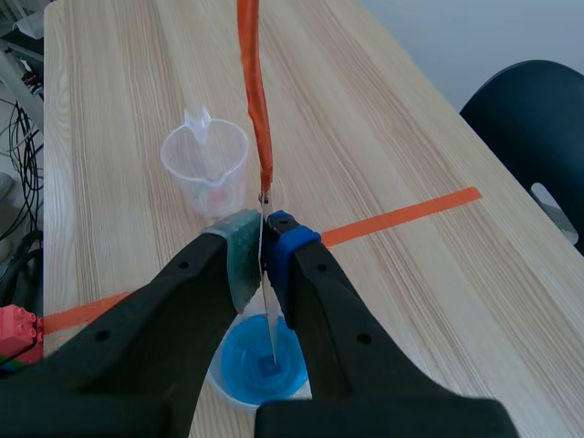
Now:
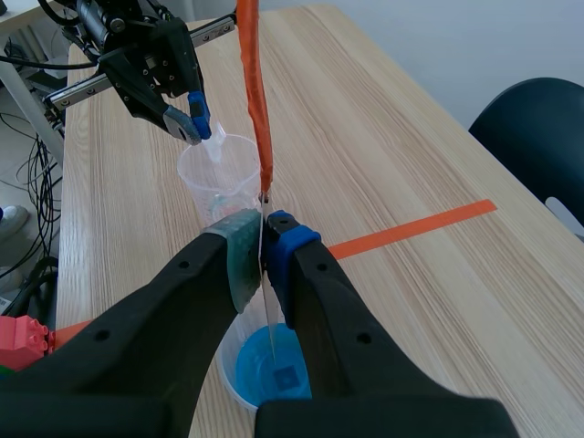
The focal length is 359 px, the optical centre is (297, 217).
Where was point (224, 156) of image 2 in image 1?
[210, 141]
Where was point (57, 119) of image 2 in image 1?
[37, 82]
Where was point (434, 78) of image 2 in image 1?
[430, 50]
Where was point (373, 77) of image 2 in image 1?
[366, 52]
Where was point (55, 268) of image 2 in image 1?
[41, 247]
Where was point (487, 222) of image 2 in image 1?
[471, 210]
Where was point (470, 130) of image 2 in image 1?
[462, 113]
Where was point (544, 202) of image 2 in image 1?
[529, 188]
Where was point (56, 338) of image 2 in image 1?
[44, 325]
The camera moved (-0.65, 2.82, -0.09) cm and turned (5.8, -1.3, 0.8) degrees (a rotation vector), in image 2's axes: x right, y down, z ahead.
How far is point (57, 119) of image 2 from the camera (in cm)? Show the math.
Match in image 1: (37, 82)
Lens distortion: small
With the camera's turn undone = (37, 82) rotated by (-5.8, 1.3, -0.8) degrees = (55, 127)
Disparity in y = 127 - 119 = 8 px, too small to triangulate
Depth ≈ 117.6 cm
